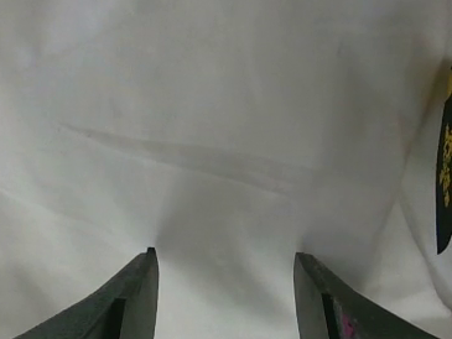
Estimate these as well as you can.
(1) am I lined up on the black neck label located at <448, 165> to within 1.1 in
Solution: no
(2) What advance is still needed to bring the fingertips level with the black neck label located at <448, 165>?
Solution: 0.3 in
